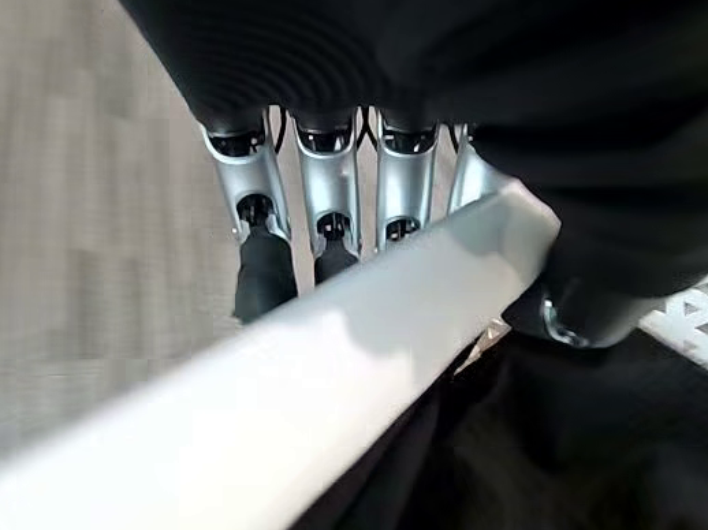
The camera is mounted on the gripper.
How far are point column 479, row 164 and point column 4, row 115 from each other in inches?
Point column 479, row 164 and point column 4, row 115 are 40.9 inches apart.

How far away does point column 245, row 385 sit from the point where this was shot in inches?
In this image, the depth of point column 245, row 385 is roughly 2.6 inches.

For this image, is the camera closer to point column 503, row 196 or not, when compared with point column 693, row 197? True or false?
false

Which is further into the scene, point column 600, row 170 or point column 479, row 164?
Comparing how far point column 600, row 170 and point column 479, row 164 are from the camera, the farther is point column 479, row 164.

Is the distance from the camera to point column 4, row 115 smaller than the distance from the camera to point column 417, row 193? True or false?
false

Roughly how far is point column 417, row 193 from point column 600, row 170 in the actual scene in inches?
Point column 417, row 193 and point column 600, row 170 are 2.7 inches apart.

Now find how far point column 245, row 385 is from point column 693, row 197. Answer in inches.
The straight-line distance between point column 693, row 197 and point column 245, row 385 is 2.9 inches.

